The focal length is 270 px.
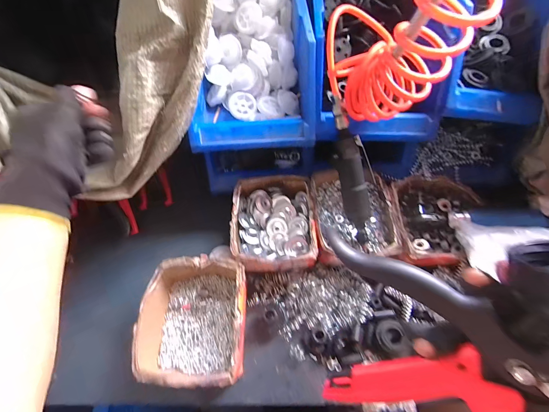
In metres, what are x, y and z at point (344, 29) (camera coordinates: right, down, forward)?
(0.122, -0.309, 0.475)

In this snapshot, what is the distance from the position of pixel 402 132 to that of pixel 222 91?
12.44 inches

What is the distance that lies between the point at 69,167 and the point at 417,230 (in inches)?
19.31

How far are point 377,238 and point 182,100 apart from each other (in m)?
0.376

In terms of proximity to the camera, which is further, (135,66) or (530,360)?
(135,66)

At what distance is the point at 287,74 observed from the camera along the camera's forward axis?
0.475 metres

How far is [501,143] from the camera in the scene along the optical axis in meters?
0.530

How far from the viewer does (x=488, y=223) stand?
0.438 metres

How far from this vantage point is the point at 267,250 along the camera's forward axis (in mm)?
464

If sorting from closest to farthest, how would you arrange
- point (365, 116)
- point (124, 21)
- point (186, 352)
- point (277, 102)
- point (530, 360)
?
point (530, 360) → point (124, 21) → point (365, 116) → point (186, 352) → point (277, 102)

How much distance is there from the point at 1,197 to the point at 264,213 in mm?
347

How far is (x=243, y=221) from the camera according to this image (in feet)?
1.567

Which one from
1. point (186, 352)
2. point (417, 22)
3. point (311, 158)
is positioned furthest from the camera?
point (311, 158)

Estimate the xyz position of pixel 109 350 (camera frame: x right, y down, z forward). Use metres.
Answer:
(-0.290, 0.254, 0.475)

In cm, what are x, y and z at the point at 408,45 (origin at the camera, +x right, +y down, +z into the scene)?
(14.5, -17.4, 29.4)

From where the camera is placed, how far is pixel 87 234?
0.484m

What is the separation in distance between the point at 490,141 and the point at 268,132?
457mm

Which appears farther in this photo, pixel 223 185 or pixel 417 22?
pixel 223 185

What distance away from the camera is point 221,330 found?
1.398 feet

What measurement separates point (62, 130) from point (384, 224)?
0.472m

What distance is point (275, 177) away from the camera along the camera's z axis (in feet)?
1.632

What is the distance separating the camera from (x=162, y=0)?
0.284 metres

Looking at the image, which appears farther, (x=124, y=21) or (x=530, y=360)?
(x=124, y=21)
